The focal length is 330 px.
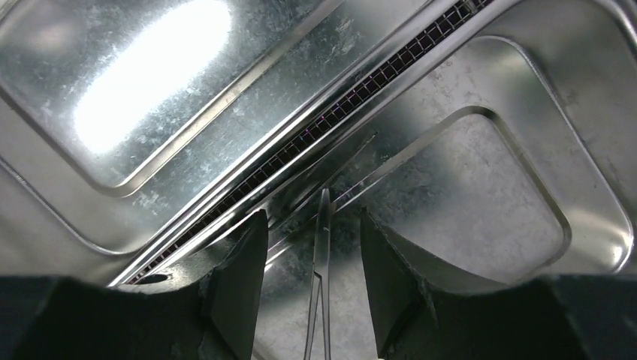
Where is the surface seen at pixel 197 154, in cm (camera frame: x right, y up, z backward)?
(-5.7, 1.3, -15.5)

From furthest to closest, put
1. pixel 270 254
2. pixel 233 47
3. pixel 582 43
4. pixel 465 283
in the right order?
pixel 270 254 → pixel 233 47 → pixel 582 43 → pixel 465 283

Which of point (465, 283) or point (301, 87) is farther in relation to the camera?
point (301, 87)

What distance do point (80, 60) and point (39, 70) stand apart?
20 mm

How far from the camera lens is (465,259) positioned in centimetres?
16.7

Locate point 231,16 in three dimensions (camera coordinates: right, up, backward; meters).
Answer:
(-0.037, 0.072, -0.142)

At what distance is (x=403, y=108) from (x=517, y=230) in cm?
8.6

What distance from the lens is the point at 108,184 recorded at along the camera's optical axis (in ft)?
0.521

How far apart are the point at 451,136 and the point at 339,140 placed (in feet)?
0.175

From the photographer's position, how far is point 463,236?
164 millimetres

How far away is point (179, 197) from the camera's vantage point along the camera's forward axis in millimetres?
159

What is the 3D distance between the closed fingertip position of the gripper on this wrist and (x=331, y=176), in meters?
0.023

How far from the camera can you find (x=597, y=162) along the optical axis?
15.2 cm

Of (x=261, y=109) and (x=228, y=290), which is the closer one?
(x=228, y=290)

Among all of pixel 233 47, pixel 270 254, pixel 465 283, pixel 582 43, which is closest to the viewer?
pixel 465 283

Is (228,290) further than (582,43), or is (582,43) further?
(582,43)

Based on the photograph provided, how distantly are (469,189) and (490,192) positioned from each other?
0.034 feet

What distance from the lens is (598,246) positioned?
164mm

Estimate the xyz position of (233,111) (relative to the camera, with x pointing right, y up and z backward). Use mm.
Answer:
(-39, 32, -151)

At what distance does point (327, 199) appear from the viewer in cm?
15.9

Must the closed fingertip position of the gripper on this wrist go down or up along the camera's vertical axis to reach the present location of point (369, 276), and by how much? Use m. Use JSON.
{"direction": "down", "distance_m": 0.019}

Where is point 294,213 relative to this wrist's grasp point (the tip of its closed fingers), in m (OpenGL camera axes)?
(-0.009, 0.001, -0.013)

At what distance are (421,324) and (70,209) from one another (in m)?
0.175

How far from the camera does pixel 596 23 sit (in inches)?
4.28

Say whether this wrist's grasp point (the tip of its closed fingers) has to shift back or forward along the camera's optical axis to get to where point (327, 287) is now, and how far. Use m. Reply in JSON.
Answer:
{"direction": "forward", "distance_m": 0.019}

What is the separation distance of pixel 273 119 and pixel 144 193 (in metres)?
0.074

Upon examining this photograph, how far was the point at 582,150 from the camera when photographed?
0.501ft
